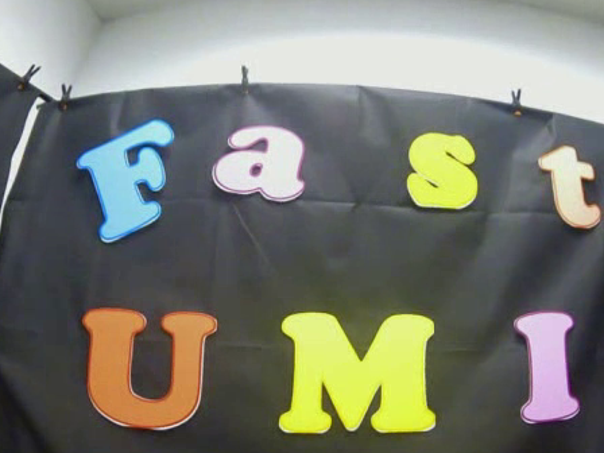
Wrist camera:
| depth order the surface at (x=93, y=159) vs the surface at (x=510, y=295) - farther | the surface at (x=93, y=159) |
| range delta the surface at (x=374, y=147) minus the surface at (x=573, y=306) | 0.218 m |
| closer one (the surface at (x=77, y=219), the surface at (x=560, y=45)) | the surface at (x=77, y=219) |
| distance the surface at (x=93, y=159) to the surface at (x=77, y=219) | 0.189 m |
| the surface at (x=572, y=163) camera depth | 1.022 m |
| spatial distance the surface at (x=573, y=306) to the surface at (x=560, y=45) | 1.179 m |
